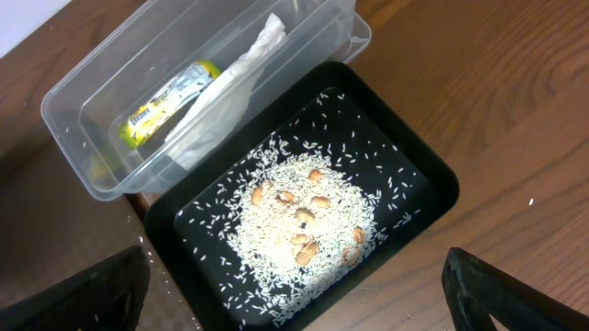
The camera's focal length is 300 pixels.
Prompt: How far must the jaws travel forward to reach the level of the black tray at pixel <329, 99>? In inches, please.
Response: approx. 10.4 inches

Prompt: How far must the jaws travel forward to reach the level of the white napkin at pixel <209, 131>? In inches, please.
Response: approx. 8.5 inches

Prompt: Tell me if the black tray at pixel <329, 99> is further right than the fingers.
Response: yes

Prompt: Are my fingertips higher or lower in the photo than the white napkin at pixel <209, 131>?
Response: lower

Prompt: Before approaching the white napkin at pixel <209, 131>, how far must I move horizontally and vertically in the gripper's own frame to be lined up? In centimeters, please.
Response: left: 8.5 centimeters; down: 2.5 centimeters

